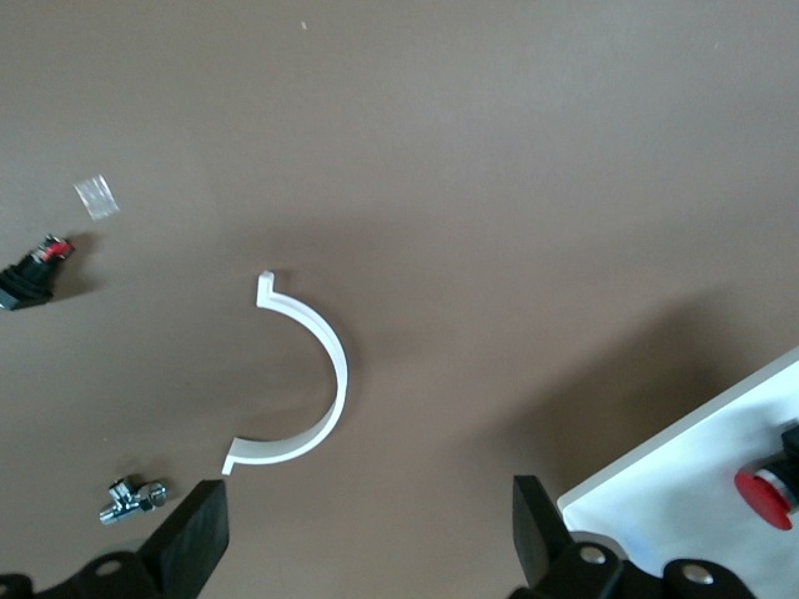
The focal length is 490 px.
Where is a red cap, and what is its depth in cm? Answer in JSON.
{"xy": [764, 493], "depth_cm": 30.7}
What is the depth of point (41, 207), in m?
0.393
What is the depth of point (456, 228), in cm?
41.3
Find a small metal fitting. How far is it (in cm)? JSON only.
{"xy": [131, 501], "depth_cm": 45.8}
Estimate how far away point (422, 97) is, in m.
0.383
